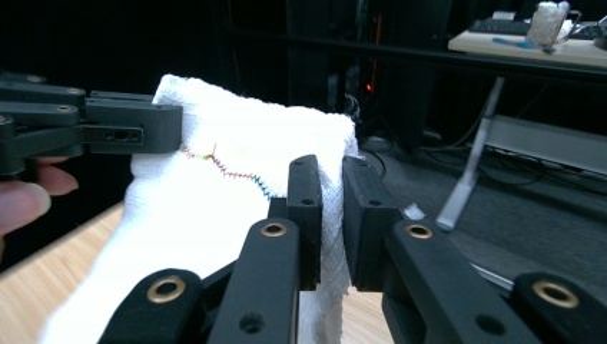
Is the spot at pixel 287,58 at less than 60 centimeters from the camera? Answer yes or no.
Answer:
No
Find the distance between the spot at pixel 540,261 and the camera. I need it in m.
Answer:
1.152 meters
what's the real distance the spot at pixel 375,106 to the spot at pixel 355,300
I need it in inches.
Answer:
67.6 inches
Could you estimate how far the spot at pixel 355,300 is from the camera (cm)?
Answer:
37.6 centimeters
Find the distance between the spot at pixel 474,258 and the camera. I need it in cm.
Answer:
117.6 centimeters
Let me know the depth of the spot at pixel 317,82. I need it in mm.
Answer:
1443 millimeters
